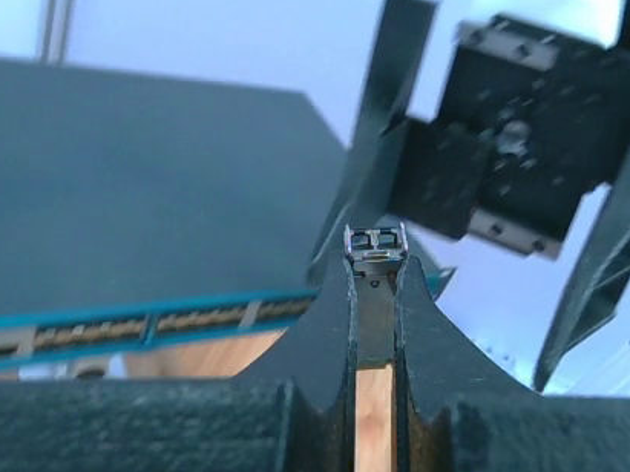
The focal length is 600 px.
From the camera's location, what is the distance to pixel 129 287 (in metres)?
0.369

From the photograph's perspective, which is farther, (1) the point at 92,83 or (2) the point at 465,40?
(1) the point at 92,83

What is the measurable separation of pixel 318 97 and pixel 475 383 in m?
0.773

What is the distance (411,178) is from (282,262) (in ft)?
0.589

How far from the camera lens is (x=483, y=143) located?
246 millimetres

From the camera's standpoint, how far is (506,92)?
0.242 metres

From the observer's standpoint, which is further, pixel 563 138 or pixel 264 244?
pixel 264 244

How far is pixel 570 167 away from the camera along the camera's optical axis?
0.239 meters

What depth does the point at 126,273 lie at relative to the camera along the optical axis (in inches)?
14.81

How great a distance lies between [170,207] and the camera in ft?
1.433

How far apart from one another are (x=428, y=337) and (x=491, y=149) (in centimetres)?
17.0

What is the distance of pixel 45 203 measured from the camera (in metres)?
0.400

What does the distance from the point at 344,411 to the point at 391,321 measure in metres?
0.059

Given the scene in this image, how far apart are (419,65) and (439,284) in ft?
0.891

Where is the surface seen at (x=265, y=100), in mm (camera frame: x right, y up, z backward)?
(-49, 139, -613)

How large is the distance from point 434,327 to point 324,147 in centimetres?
49.1

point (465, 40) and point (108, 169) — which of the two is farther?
point (108, 169)

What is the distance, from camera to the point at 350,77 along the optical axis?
0.800m

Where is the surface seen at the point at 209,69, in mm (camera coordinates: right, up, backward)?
(-146, 232, -839)

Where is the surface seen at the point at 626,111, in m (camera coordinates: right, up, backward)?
(0.121, 0.049, -0.218)

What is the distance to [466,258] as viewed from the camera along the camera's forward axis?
887 millimetres

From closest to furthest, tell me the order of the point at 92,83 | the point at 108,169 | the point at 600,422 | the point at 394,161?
1. the point at 600,422
2. the point at 394,161
3. the point at 108,169
4. the point at 92,83

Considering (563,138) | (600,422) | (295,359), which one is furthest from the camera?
(563,138)
